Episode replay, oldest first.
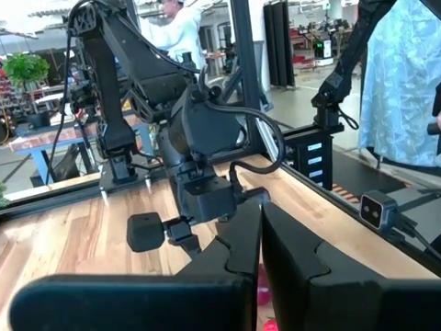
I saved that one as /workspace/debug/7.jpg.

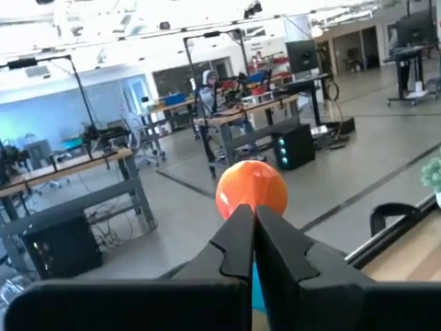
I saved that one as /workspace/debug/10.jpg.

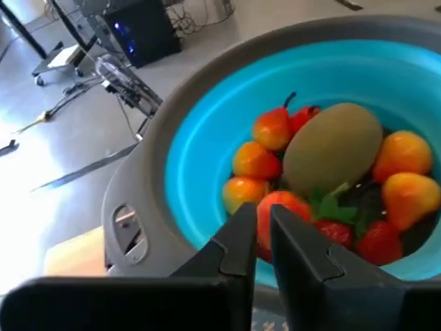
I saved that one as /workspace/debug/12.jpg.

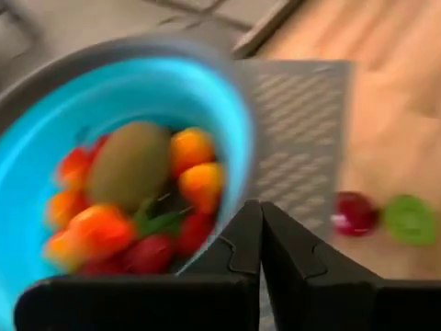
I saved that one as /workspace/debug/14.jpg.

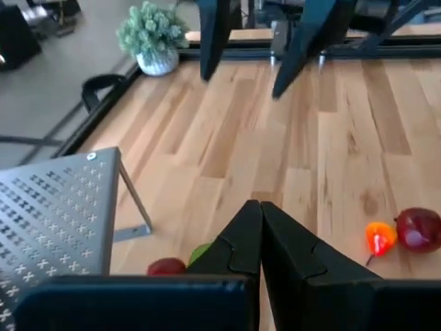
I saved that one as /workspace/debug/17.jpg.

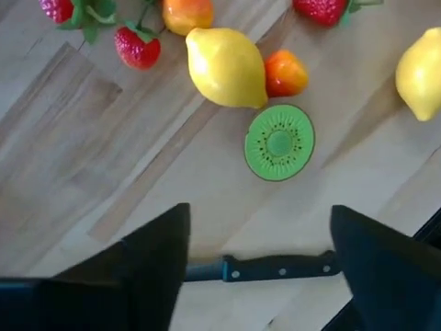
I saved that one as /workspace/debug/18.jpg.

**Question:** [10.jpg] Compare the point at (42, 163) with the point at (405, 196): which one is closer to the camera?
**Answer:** Closer: the point at (405, 196)

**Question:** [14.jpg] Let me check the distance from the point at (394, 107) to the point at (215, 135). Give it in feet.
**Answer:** Looks like 1 ft.

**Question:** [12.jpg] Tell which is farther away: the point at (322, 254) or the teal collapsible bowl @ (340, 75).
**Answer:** The farther one is the teal collapsible bowl @ (340, 75).

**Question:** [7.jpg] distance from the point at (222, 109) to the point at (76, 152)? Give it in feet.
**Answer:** My estimate is 8 ft.

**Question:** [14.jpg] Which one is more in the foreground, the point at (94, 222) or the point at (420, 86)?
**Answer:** The point at (94, 222) is closer.

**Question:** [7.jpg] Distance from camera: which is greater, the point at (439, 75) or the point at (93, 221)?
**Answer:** The point at (439, 75) is further away.

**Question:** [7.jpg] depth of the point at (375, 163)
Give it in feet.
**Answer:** Looks like 8 ft.

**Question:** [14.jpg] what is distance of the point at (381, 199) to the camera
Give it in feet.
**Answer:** It's about 1 ft away.

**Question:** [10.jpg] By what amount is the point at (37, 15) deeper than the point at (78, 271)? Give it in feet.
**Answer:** It's 6 ft farther away.

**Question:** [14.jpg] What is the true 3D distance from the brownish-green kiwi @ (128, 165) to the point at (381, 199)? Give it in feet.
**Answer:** Around 1 ft, point to point.

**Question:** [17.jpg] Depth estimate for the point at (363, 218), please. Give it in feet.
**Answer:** Somewhere near 1 ft.

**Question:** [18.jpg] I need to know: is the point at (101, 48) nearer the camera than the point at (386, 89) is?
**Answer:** yes

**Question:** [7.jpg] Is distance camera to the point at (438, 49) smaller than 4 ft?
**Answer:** no

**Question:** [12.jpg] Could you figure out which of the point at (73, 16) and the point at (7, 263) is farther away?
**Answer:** The point at (73, 16) is the farther one.

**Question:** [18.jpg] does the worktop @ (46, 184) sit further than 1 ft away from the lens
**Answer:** no

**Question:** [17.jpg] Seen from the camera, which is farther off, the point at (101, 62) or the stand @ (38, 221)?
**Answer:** Farther: the point at (101, 62)

